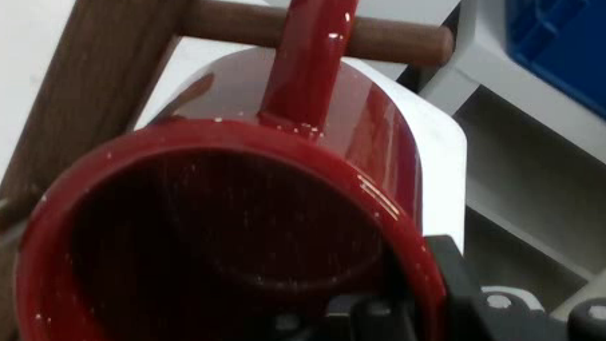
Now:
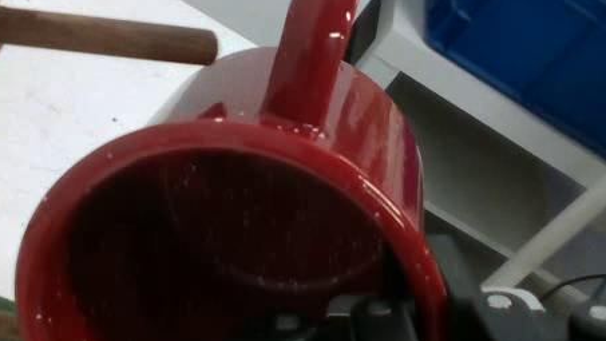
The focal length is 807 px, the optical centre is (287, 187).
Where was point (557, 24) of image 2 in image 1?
out of view
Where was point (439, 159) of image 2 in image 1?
[514, 177]
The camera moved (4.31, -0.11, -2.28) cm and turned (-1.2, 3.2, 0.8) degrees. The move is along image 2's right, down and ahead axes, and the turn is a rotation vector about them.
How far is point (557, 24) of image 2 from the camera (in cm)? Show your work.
Same point in image 1: out of view, so can't triangulate
Estimated depth: about 111.4 cm
